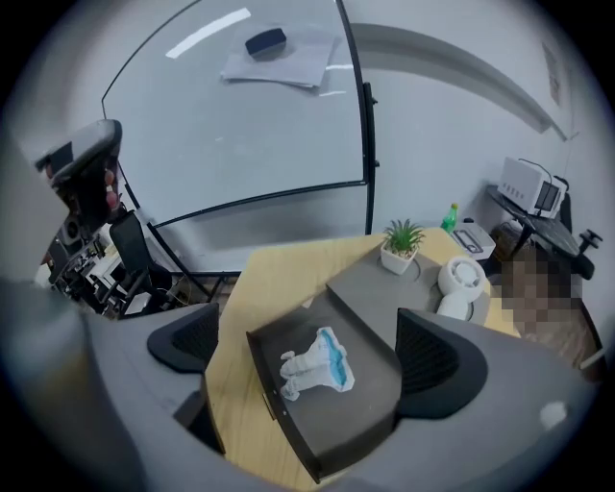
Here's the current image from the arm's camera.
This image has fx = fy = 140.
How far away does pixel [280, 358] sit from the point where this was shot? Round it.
About 0.19m.
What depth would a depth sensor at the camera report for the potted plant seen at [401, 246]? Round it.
The depth is 0.21m.
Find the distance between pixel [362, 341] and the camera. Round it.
0.18m.
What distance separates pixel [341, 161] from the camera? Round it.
Estimated at 0.43m.
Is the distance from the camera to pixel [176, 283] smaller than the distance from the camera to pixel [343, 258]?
no
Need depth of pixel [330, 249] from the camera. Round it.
Somewhere near 0.39m.
